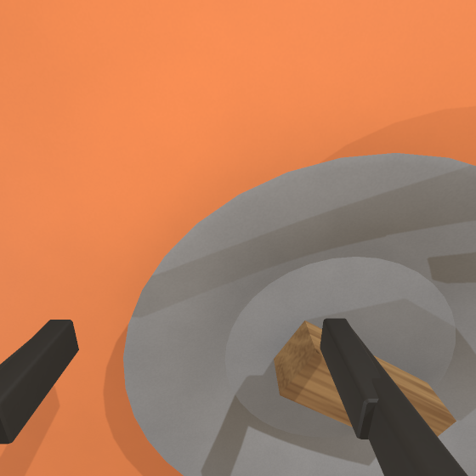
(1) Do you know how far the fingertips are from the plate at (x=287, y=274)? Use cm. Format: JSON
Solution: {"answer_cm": 4}
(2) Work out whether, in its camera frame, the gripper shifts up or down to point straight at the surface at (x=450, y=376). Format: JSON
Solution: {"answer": "down"}
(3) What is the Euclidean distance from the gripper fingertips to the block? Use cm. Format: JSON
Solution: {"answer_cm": 5}
